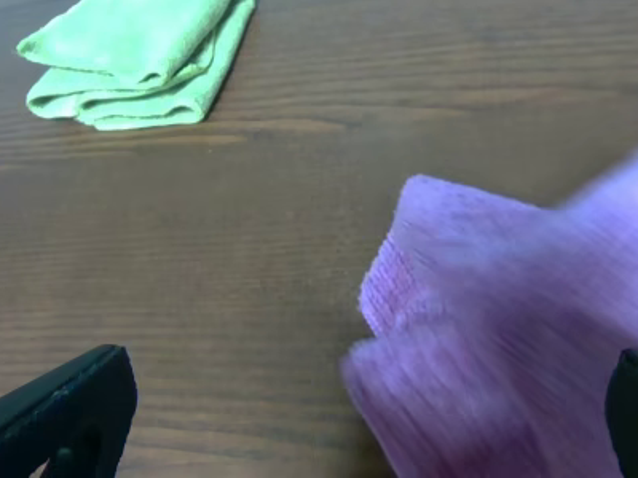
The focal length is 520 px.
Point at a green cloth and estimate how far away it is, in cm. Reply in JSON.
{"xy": [136, 50], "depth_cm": 35.4}
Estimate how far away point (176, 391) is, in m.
0.224
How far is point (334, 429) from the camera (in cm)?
20.4
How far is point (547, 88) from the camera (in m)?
0.304
